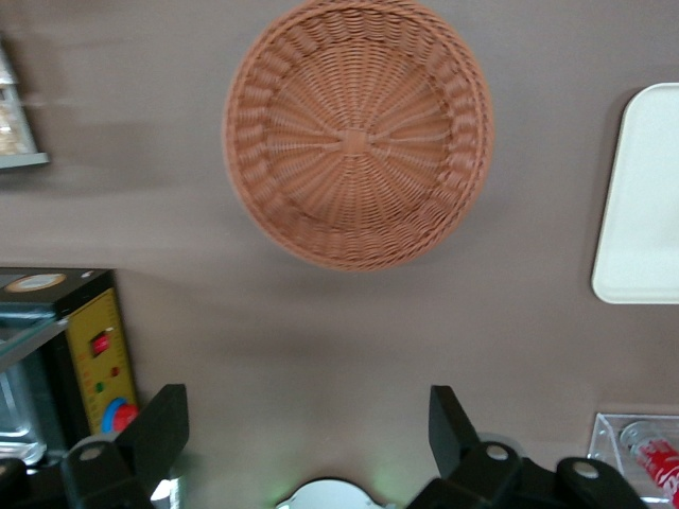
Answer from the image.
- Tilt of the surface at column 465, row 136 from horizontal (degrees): 60 deg
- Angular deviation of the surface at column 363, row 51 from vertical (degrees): 88 deg
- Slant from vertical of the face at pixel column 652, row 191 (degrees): 89 deg
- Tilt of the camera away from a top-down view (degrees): 19 deg
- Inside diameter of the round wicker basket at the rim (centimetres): 27 centimeters
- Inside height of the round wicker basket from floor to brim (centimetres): 5 centimeters
